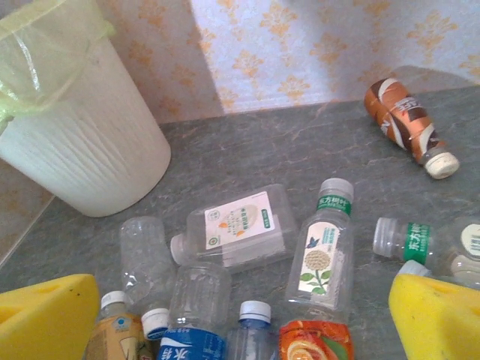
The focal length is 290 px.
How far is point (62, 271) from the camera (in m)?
0.477
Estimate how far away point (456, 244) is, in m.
0.258
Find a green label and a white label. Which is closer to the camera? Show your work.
Green label: pixel (417, 239), depth ≈ 28.0 cm
White label: pixel (245, 217), depth ≈ 36.3 cm
Depths: 28.0 < 36.3
Answer: green label
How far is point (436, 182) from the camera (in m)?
0.365
